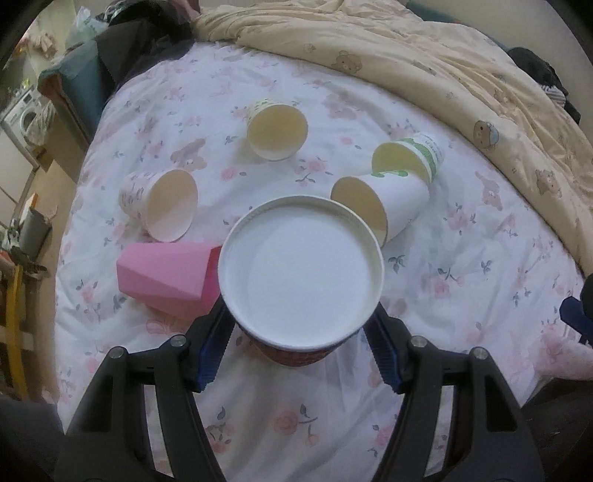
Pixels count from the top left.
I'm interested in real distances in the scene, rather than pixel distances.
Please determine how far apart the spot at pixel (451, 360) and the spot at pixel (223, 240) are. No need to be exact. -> 21 centimetres
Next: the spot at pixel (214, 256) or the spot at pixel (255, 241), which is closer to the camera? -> The spot at pixel (255, 241)
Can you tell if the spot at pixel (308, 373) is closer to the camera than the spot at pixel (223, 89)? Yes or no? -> Yes
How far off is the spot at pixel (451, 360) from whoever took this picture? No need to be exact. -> 6 centimetres
